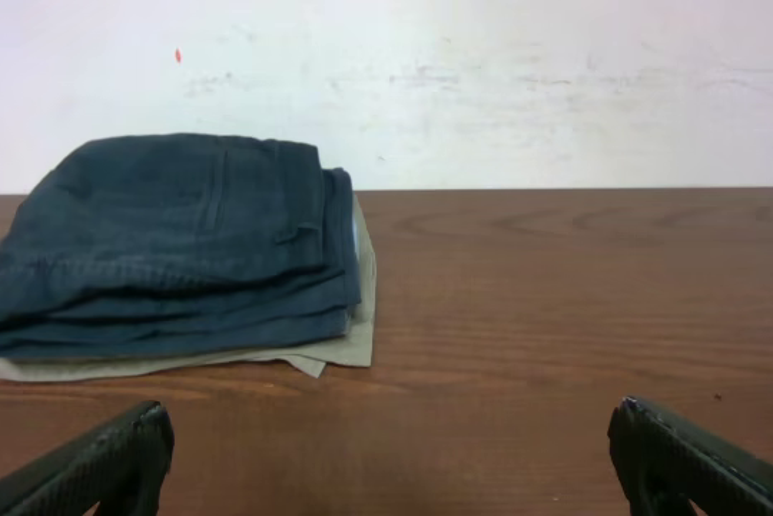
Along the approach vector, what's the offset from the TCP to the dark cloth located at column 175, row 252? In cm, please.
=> 22.5 centimeters.
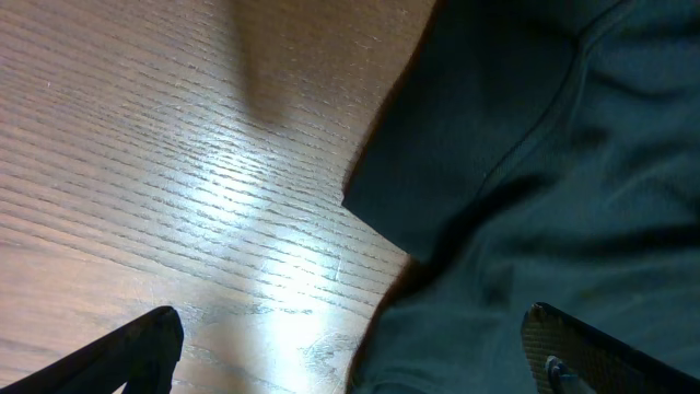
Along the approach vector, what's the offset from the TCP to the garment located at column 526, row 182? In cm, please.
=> 10.1 centimeters.
